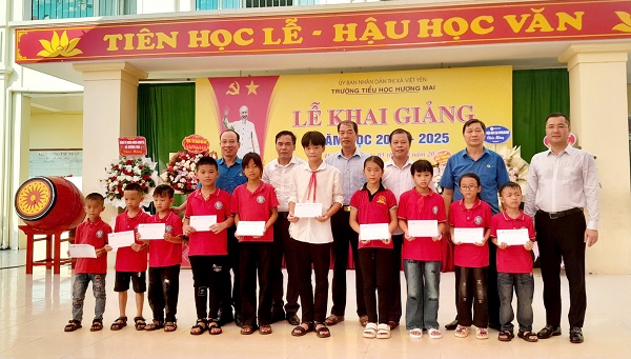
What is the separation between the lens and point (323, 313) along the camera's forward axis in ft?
11.5

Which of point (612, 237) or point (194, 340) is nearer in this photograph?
point (194, 340)

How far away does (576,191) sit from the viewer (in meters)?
3.30

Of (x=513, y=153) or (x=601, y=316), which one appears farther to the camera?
(x=513, y=153)

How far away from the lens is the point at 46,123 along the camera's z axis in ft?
39.1

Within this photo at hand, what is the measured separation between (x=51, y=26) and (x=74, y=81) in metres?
1.24

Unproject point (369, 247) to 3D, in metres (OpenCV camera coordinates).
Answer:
(0.35, 0.45, 3.44)

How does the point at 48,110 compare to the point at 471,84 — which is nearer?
the point at 471,84

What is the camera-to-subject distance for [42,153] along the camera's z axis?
39.2 feet

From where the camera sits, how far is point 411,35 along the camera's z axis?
614 centimetres

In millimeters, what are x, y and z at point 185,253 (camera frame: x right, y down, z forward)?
(-1619, 918, 6543)

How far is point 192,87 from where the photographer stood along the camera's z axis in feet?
25.8

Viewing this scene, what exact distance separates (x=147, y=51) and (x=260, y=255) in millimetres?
4115

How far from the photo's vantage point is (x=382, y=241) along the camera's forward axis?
133 inches

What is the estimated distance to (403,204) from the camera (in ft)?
11.3

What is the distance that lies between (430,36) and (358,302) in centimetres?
355

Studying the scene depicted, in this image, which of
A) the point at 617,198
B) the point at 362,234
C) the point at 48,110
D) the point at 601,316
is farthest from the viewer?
the point at 48,110

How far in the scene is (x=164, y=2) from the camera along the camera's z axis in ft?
29.7

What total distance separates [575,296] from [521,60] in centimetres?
454

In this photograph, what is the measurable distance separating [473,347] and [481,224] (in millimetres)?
761

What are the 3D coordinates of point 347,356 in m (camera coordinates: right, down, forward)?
(0.19, 1.02, 3.04)

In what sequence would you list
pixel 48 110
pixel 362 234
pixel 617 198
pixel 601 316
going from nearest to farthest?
pixel 362 234 → pixel 601 316 → pixel 617 198 → pixel 48 110

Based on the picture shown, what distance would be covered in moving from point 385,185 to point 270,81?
4154 mm
